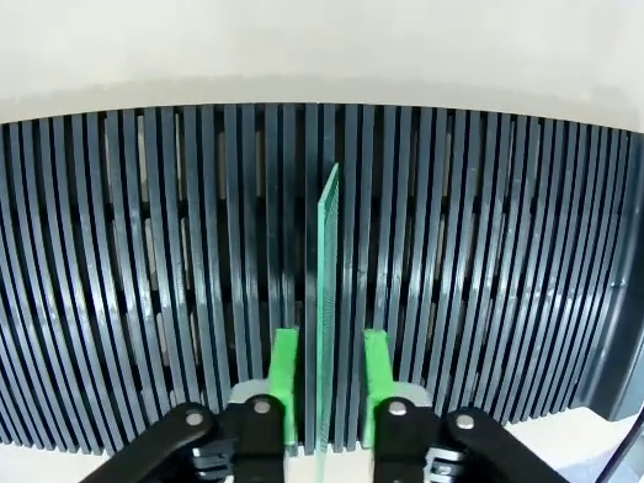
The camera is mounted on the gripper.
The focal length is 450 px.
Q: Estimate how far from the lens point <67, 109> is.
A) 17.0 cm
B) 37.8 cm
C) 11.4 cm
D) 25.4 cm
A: A
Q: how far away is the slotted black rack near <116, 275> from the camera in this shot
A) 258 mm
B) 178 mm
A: B
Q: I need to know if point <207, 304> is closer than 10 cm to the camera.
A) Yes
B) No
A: B
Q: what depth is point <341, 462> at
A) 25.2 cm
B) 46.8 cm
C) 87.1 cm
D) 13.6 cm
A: A
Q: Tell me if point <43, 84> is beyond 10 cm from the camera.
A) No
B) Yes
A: B
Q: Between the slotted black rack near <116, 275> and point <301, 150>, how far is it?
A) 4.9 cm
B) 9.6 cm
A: B
